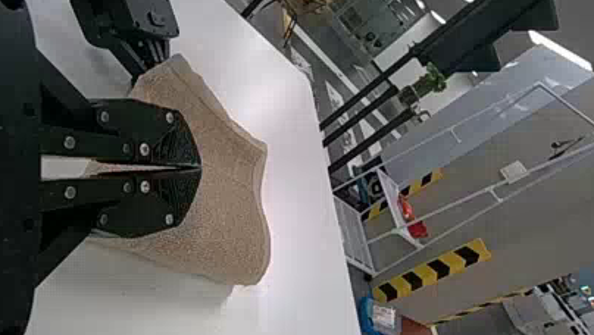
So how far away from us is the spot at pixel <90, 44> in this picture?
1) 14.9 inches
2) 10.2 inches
1
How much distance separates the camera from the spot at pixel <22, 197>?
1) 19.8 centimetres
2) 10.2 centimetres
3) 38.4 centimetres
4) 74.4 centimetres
2
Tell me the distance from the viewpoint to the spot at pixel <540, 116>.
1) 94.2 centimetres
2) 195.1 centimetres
2
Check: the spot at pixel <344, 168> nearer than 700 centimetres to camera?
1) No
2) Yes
2
